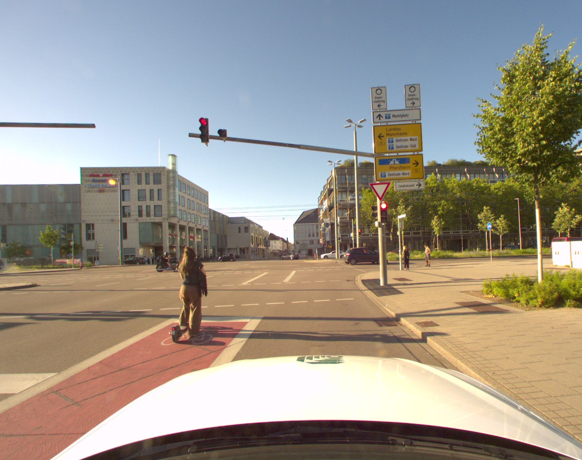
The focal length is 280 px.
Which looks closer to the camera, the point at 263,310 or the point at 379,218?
the point at 263,310

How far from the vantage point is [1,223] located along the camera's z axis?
6512cm

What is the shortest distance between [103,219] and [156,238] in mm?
10736

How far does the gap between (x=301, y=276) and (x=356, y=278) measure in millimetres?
3089

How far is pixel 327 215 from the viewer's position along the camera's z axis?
69.5 meters

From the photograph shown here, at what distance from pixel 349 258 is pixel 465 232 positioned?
54.8 m

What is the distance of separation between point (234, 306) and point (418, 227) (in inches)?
2267

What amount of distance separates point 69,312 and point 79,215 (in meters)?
69.9

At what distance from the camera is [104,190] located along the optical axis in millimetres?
65262

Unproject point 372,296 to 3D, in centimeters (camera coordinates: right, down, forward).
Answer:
(258, 206, 855)

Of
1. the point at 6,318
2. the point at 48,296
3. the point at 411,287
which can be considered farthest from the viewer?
the point at 48,296

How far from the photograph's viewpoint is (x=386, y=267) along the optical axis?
796 inches

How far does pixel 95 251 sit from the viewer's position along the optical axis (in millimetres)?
60268

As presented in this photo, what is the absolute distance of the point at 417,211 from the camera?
57.9 meters

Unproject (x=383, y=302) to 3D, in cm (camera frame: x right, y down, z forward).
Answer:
(263, 199, 757)

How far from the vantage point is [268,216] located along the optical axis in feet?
113

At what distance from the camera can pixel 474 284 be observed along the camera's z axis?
29.9 feet

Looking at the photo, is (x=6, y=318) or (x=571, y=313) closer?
(x=571, y=313)

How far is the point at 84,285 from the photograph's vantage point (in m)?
14.9

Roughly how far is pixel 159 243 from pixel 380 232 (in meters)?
51.7

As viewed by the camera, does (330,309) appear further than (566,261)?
No

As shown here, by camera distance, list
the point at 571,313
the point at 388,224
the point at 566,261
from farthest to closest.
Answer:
the point at 388,224
the point at 566,261
the point at 571,313

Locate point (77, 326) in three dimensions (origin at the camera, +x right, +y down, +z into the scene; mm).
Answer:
(-4360, 1985, 6175)
